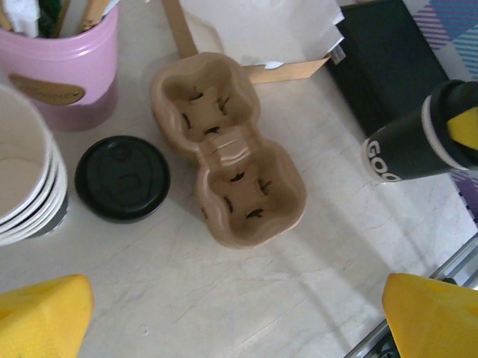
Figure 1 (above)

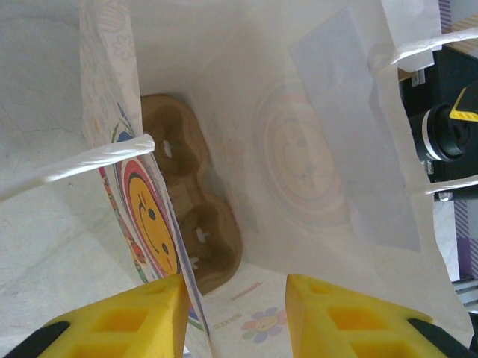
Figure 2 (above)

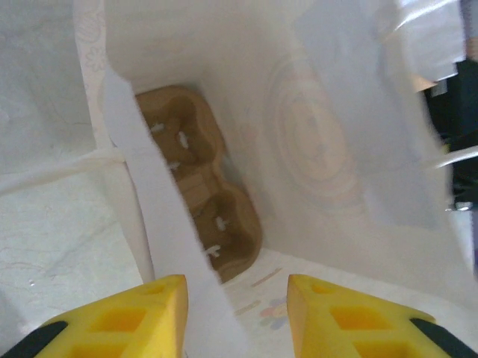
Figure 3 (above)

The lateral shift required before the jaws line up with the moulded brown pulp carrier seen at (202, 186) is 3.7 cm left.
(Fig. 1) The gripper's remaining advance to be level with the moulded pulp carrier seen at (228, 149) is 22.2 cm.
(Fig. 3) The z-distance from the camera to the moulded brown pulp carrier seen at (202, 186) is 32.8 cm.
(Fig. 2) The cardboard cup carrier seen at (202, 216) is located 23.9 cm from the end effector's fingertips.
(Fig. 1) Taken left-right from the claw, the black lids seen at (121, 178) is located 10.8 cm left.
